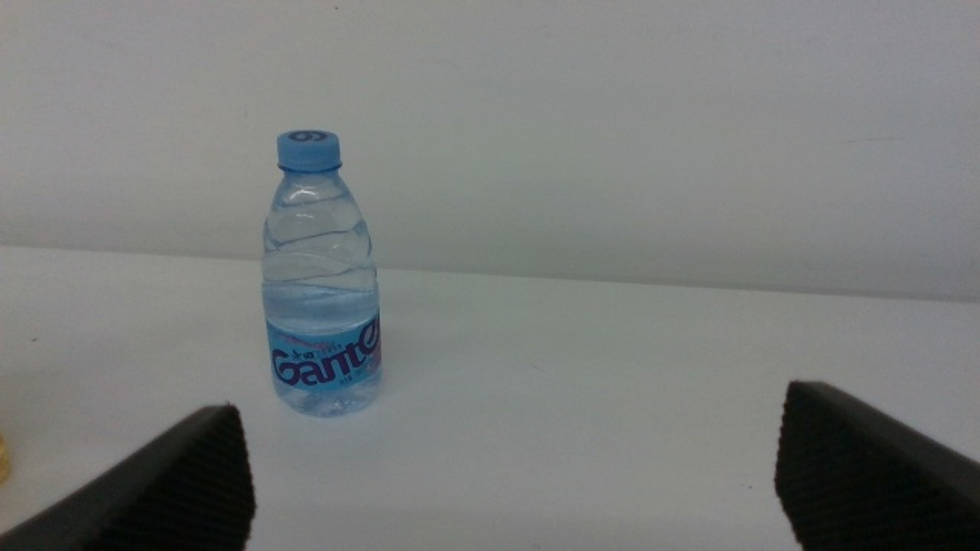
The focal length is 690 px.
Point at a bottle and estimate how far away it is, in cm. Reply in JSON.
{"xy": [317, 265], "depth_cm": 38.9}
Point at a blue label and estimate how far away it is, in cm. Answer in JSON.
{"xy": [322, 361], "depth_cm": 40.8}
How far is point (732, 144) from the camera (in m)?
0.600
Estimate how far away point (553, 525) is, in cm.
35.8
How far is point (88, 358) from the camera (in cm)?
46.4
